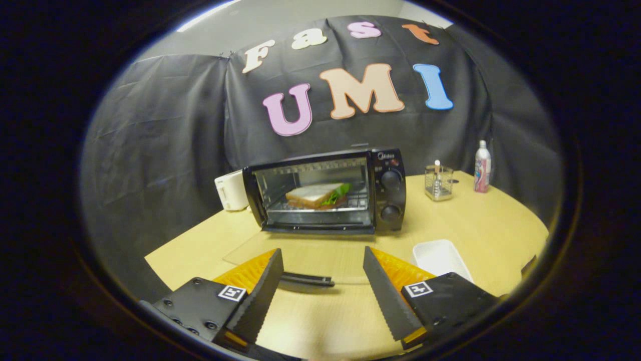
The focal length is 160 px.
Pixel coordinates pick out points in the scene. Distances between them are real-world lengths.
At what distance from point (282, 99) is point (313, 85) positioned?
190 millimetres

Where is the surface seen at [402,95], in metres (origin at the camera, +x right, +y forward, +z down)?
(0.360, 0.581, -0.489)

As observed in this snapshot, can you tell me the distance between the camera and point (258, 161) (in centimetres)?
93.8

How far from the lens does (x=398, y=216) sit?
11.18 inches

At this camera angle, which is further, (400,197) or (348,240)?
(348,240)

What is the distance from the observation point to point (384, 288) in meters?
0.080

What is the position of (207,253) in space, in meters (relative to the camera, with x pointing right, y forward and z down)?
(-0.310, 0.315, 0.200)

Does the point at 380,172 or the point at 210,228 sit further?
the point at 210,228

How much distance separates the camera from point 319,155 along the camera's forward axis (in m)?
0.303

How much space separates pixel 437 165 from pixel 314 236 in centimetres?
37.1

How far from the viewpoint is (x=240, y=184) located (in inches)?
24.18

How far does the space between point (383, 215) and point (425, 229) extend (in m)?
0.122

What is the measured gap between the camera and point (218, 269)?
0.838 feet

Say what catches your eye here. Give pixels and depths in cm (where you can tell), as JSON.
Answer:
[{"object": "white tray", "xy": [440, 258], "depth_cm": 19.4}, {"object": "white appliance", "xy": [231, 189], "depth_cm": 58.2}, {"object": "dark door handle", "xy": [306, 279], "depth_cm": 17.7}, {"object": "wooden table", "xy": [491, 225]}, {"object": "toaster oven", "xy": [327, 190]}, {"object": "wire holder", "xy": [438, 183]}]

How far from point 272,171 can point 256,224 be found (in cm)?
22.7

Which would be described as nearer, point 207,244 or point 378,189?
point 378,189

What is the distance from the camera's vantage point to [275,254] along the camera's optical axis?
0.412 ft

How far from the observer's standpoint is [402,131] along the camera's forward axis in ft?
2.149
